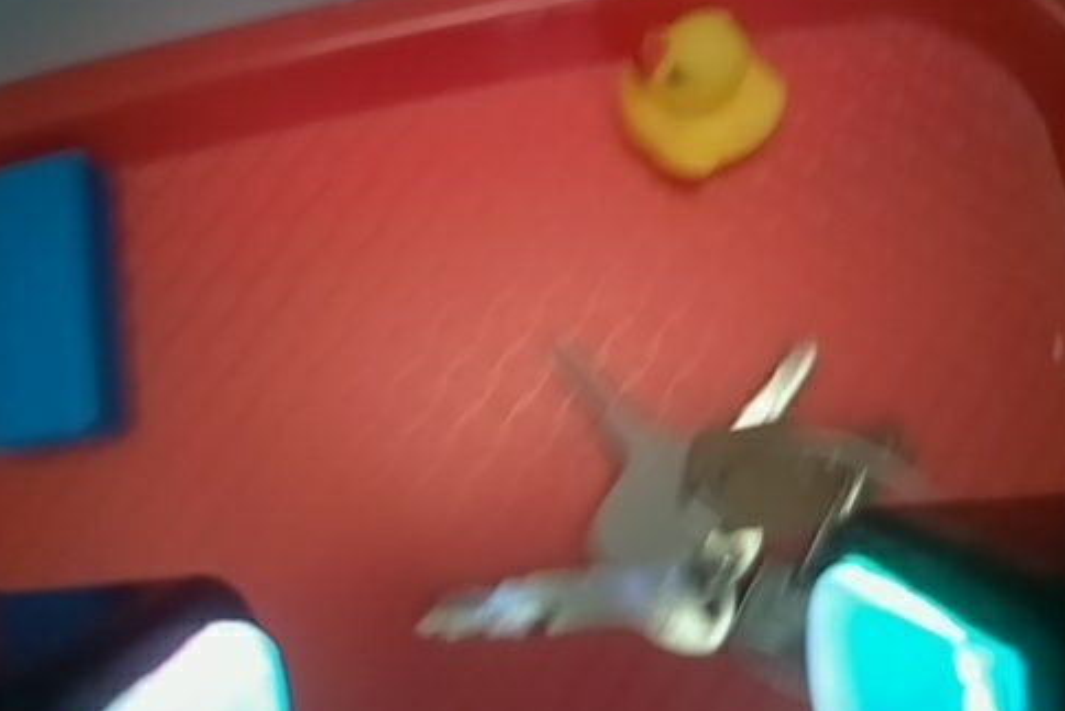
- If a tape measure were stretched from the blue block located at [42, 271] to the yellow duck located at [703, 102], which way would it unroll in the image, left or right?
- Right
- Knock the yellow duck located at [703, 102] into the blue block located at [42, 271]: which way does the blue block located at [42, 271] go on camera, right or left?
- Left
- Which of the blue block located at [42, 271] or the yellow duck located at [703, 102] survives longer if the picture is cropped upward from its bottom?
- The yellow duck
